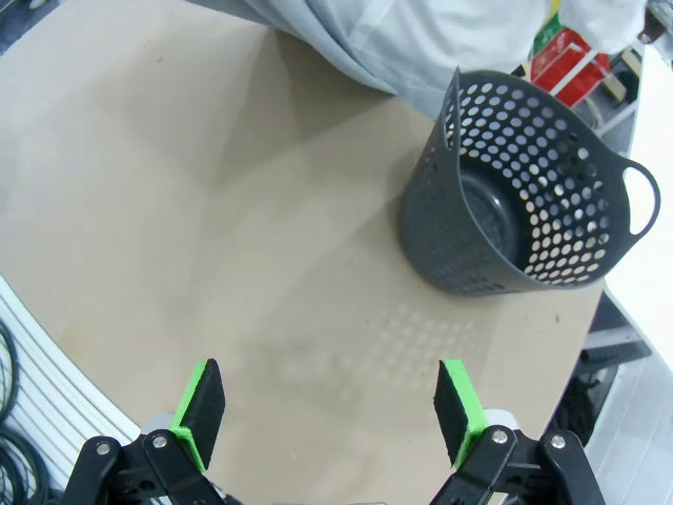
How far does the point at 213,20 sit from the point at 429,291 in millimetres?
572

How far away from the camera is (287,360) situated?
44.4 cm

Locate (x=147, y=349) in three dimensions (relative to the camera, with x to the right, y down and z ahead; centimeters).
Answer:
(-22.8, 10.6, 41.4)

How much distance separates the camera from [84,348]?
0.395 metres

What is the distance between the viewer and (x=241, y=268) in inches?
18.06

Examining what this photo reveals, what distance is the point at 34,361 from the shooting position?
0.484m

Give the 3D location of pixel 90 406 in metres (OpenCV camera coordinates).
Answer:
(-0.391, 0.229, 0.487)

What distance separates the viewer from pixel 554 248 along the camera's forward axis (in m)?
0.468

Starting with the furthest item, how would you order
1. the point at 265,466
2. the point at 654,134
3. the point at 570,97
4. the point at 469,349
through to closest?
the point at 570,97 > the point at 654,134 > the point at 469,349 > the point at 265,466

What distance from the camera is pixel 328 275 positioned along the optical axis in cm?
47.8

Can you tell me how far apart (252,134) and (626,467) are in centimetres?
178.1

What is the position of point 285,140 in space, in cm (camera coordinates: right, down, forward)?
(-7.2, -17.0, 51.1)

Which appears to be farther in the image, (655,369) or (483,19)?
(655,369)

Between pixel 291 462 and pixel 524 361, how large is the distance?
0.354 m

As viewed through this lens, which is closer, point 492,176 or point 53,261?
point 53,261

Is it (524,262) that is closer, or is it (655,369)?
(524,262)

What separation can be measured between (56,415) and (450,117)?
708 mm

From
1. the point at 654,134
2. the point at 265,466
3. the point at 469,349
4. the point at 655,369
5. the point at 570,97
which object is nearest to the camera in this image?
the point at 265,466

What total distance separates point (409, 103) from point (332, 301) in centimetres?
33.9

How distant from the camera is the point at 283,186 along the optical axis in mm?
494

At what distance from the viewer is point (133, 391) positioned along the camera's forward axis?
15.63 inches

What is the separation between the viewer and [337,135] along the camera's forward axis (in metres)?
0.528

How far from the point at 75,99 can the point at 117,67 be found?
0.087 meters
